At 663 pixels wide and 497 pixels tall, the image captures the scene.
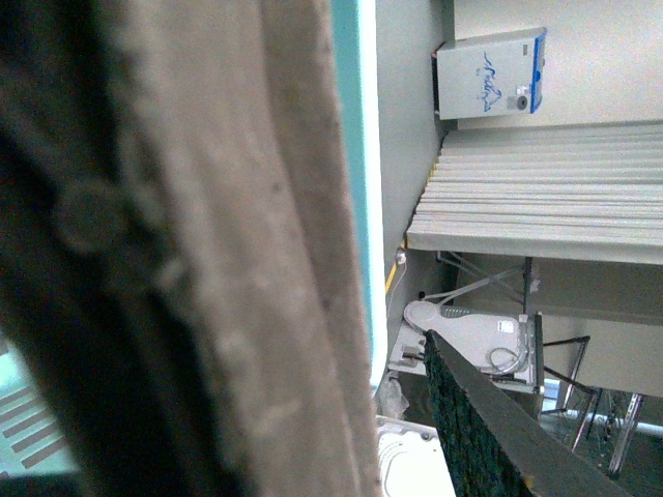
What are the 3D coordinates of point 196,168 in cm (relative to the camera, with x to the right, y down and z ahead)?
(-2.5, -1.6, 7.7)

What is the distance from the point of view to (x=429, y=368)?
0.103 metres

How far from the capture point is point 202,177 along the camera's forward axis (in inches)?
3.08

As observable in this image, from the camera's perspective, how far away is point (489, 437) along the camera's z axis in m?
0.070

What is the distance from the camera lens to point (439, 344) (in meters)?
0.096

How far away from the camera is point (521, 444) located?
67 mm

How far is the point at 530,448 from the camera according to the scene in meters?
0.066

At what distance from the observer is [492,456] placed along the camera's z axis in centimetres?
6.9

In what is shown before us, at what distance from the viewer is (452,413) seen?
0.085m

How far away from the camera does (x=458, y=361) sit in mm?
89
